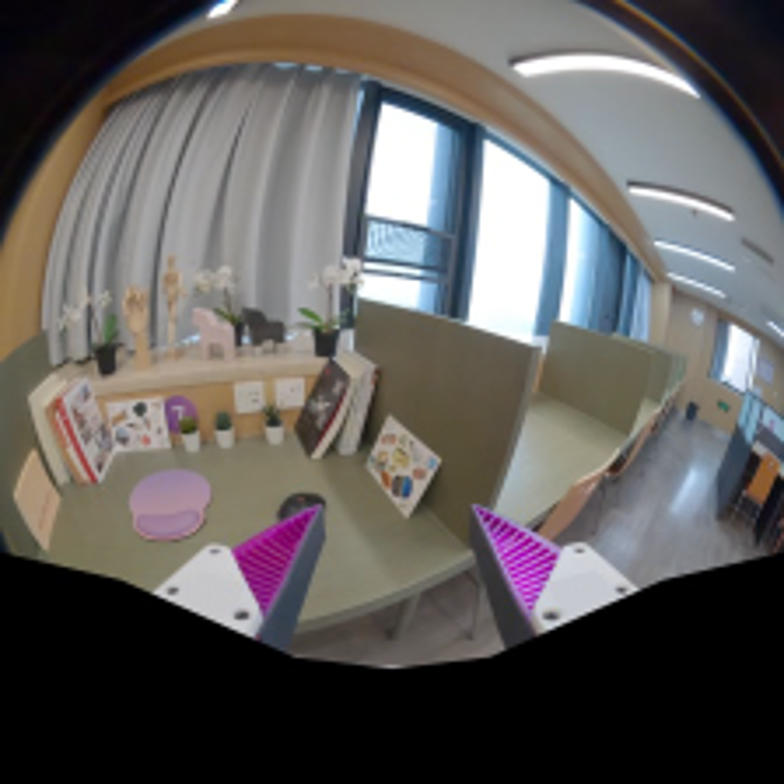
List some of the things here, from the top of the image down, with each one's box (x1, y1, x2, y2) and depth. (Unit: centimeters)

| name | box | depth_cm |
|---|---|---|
| wooden mannequin figure | [161, 256, 186, 357] | 72.0 |
| white orchid plant | [298, 259, 364, 332] | 78.2 |
| white orchid plant | [192, 266, 242, 326] | 79.4 |
| white horse figurine | [192, 308, 234, 360] | 76.7 |
| book | [336, 354, 378, 455] | 80.7 |
| book | [294, 357, 350, 458] | 79.5 |
| small potted plant | [262, 402, 284, 444] | 82.2 |
| small potted plant | [214, 410, 234, 448] | 75.7 |
| small potted plant | [178, 416, 200, 452] | 69.0 |
| book | [368, 416, 441, 518] | 67.3 |
| purple mouse pad | [130, 469, 210, 539] | 51.4 |
| black computer mouse | [276, 494, 326, 518] | 56.6 |

